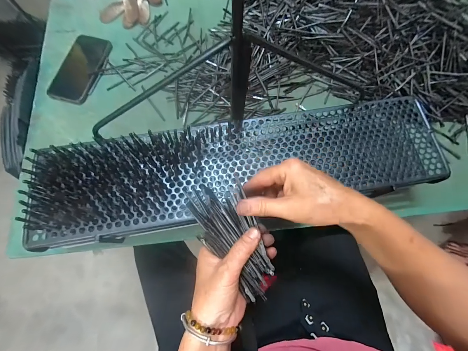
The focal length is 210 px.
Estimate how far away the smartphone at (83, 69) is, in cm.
45.3
